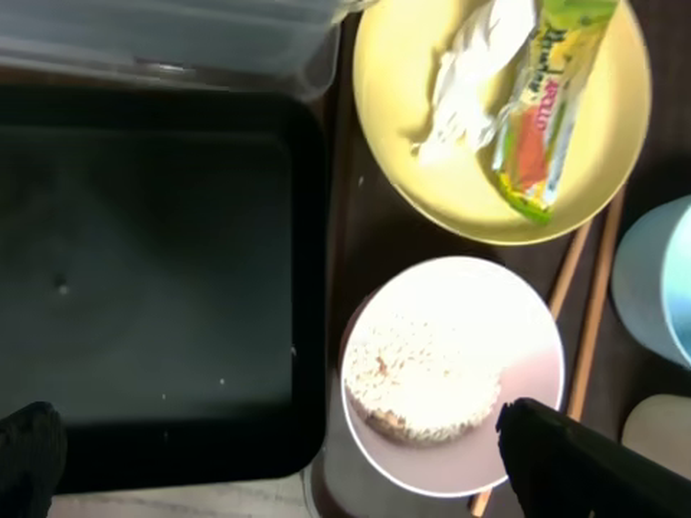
<question>Is the round yellow plate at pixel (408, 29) still farther away than 6 in along the line the tool tip is pointing? Yes or no?</question>
<answer>yes</answer>
<question>Tell me the gap between the fingertips and the black tray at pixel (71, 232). Measure in inches.</question>
<answer>7.5 in</answer>
<question>Robot: what's my move to the white tissue in my own frame, on all axes (inches)?</question>
<answer>right: 4.6 in; up: 2.8 in; forward: 8.3 in</answer>
<question>For the tool to point directly at the round yellow plate, does it move up or down in the camera picture?</question>
<answer>up</answer>
<question>Is the round yellow plate located on the left relative to the gripper in this image? Yes or no?</question>
<answer>no</answer>
